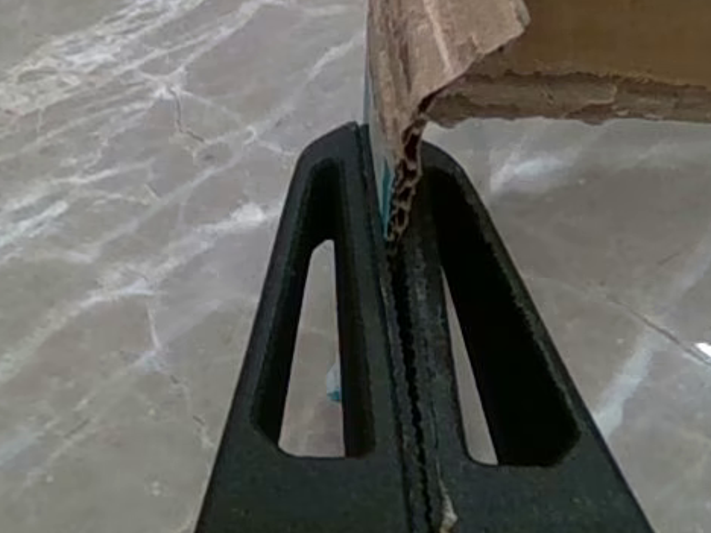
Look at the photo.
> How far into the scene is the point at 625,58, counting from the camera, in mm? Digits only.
135
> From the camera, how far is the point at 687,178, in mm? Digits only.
171
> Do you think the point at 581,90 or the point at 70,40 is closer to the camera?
point at 581,90
